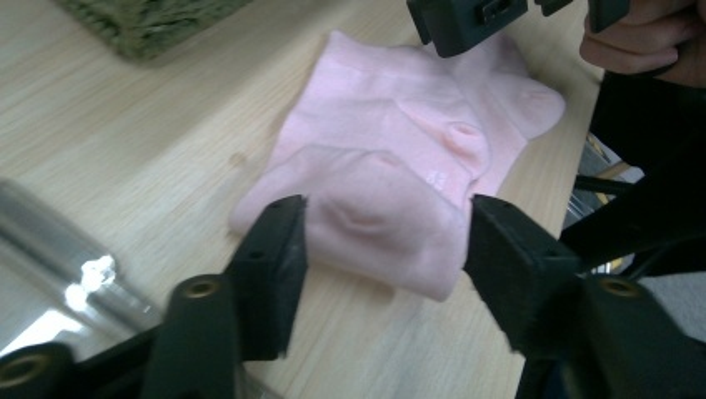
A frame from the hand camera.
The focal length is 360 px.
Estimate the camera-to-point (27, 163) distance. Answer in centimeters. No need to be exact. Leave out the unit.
11
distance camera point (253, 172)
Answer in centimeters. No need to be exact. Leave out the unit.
14
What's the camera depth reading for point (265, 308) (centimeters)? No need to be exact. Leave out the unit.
7
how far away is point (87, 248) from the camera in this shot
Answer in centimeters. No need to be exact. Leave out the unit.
11
